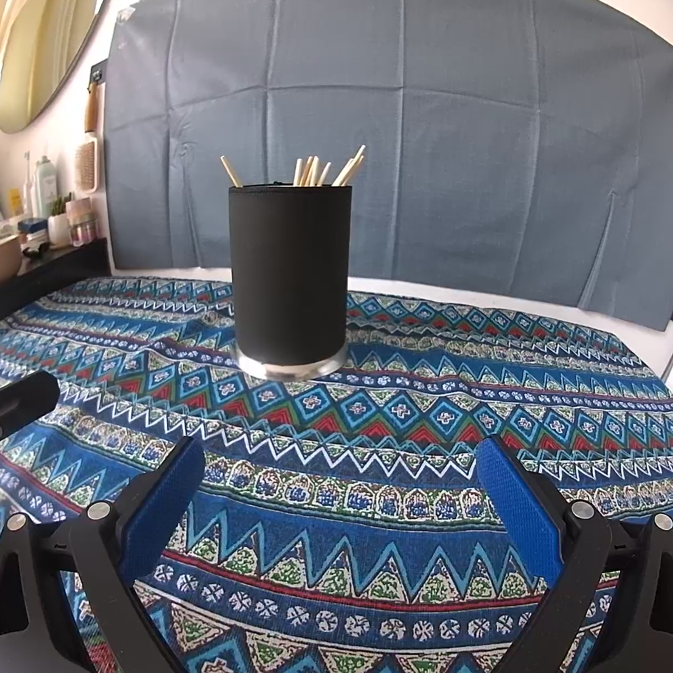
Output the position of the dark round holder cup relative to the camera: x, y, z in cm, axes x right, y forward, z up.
(-3.6, 24.9, 8.2)
